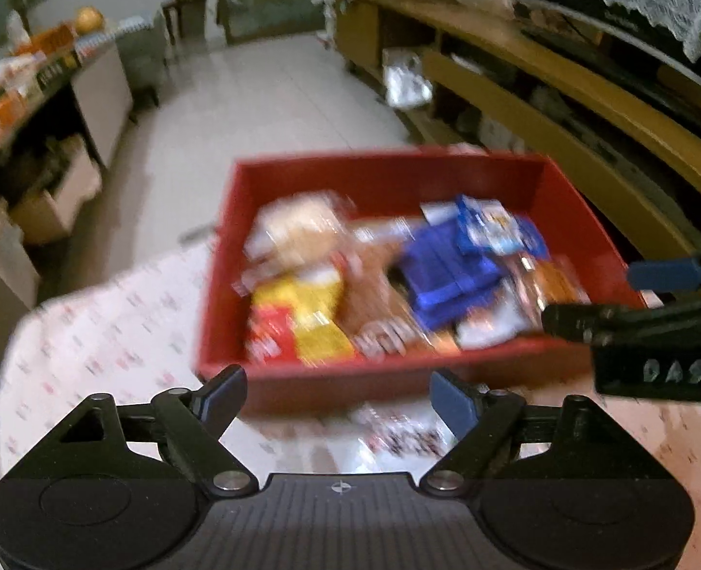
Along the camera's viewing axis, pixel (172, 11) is 220.4 cm out.
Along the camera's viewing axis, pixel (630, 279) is 17.0 cm out.
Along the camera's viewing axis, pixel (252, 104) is 117.9 cm out.
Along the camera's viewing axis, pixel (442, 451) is 18.8 cm out.
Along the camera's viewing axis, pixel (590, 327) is 11.9 cm out.
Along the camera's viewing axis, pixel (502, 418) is 8.4 cm out.
